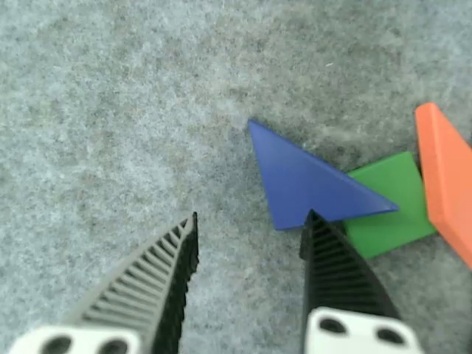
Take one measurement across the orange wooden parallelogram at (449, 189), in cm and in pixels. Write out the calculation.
Physical span: about 5.9 cm
Edge pixels: (440, 111), (458, 254)
Span in the image = sqrt((458 - 440)^2 + (254 - 111)^2) = 144 px
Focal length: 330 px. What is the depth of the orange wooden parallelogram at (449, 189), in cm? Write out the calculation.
Depth = focal length * physical span / span in the image = 330 * 5.9 / 144 = 13.5 cm
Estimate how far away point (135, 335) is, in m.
0.07
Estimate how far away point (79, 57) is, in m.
0.15
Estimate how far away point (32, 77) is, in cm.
15.1
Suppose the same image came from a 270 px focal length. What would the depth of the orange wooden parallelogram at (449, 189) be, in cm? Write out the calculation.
Depth = focal length * physical span / span in the image = 270 * 5.9 / 144 = 11.1 cm
